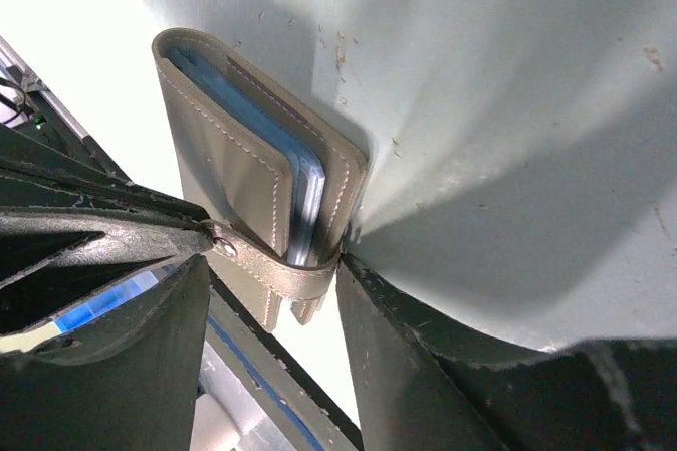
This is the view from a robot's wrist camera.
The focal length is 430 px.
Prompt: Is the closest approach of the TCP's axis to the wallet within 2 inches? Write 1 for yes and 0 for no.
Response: 1

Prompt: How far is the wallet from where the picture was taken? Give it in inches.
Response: The distance between the lens and the wallet is 4.9 inches.

